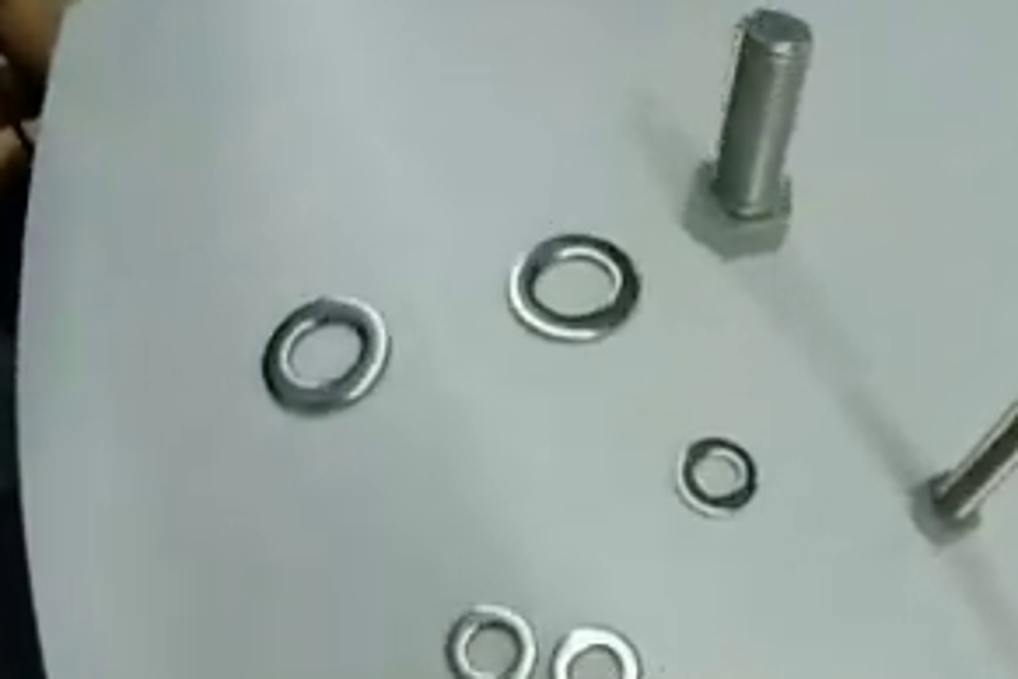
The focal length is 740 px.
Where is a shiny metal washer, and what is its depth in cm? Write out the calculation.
Position in the image: (571, 250)
Edges: (512, 288), (638, 288)
Apparent size = 638 - 512 = 126 px
Physical size ≈ 3.4 cm
Distance from the camera = focal length · physical size / apparent size = 740 · 3.4 / 126 = 20.0 cm
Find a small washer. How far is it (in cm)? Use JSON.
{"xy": [488, 617], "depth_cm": 15.6}
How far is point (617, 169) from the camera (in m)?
0.227
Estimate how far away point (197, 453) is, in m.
0.179
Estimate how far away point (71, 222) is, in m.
0.231
